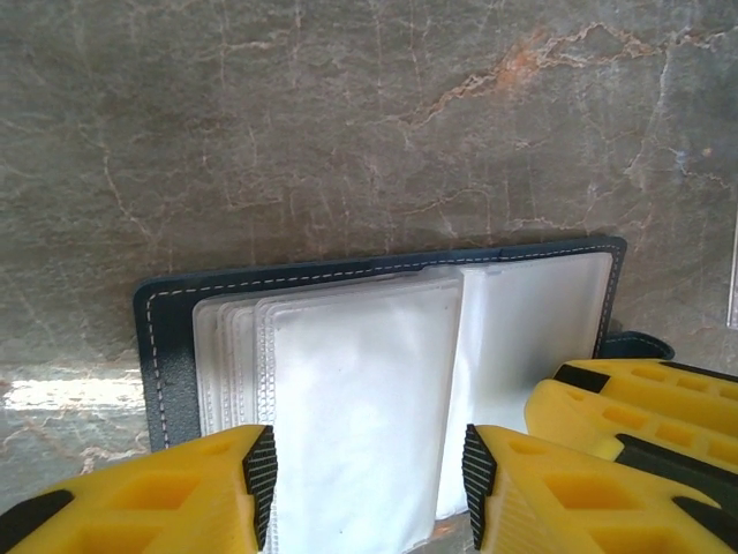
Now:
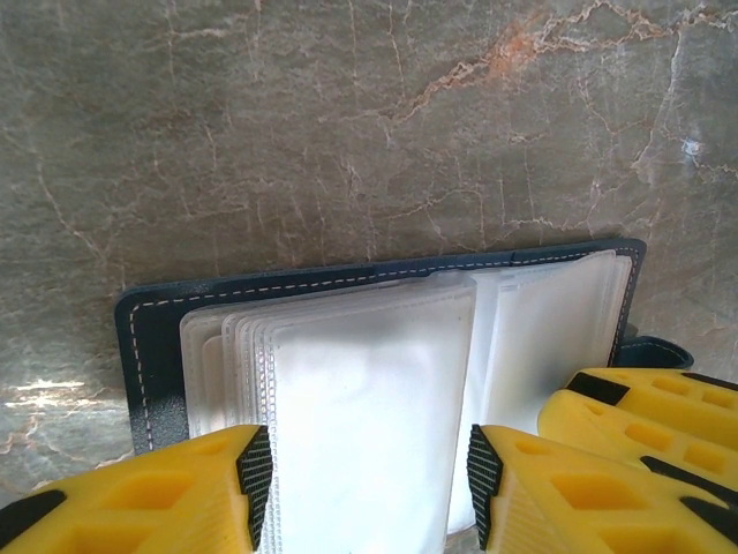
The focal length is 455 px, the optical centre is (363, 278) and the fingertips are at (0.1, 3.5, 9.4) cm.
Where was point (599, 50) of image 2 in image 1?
[595, 66]
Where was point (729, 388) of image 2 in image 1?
[704, 374]
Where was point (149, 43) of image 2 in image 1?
[204, 53]
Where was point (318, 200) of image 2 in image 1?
[344, 195]
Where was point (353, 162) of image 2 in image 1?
[375, 162]
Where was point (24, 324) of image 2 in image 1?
[83, 300]
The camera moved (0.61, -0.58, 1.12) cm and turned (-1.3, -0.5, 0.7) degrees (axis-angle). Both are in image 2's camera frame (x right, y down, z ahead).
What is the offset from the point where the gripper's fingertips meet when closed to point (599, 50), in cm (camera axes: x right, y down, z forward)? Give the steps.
Match in image 1: (595, 66)
Lens distortion: small
Without the rotation = (595, 66) rotated by (1.3, 0.5, -0.7) degrees = (600, 49)
Parallax in x = 600 - 599 = 1 px, too small to triangulate
Estimated depth ≈ 12.3 cm
Right of the camera = (x - centre x) × depth / focal length = (599 - 363) × 12.3 / 455 = 6.4 cm
Down from the camera = (y - centre y) × depth / focal length = (50 - 278) × 12.3 / 455 = -6.2 cm
From the fingertips = (right, down, depth) - fingertips = (6.4, -6.2, 12.3) - (0.1, 3.5, 9.4) = (6.3, -9.7, 2.9) cm
Would closing now pinch that exact spot? no
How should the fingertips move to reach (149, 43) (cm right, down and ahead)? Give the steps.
Match in image 1: (204, 53)
Lens distortion: small
Without the rotation = (204, 53) rotated by (1.3, 0.5, -0.7) degrees = (204, 43)
Parallax in x = 204 - 149 = 55 px
Pixels from centre = 204 - 363 = -159 px
Depth = (focal length × move right - pixels from centre × move ahead) / parallax = (455 × 0.61 - (-159) × 1.12) / 55 = (277.55 - (-178.08)) / 55 = 455.63 / 55 = 8.3 cm
Right of the camera = (x - centre x) × depth / focal length = (149 - 363) × 8.3 / 455 = -3.9 cm
Down from the camera = (y - centre y) × depth / focal length = (43 - 278) × 8.3 / 455 = -4.3 cm
From the fingertips = (right, down, depth) - fingertips = (-3.9, -4.3, 8.3) - (0.1, 3.5, 9.4) = (-4.0, -7.8, -1.1) cm
Would closing now pinch that exact spot? no
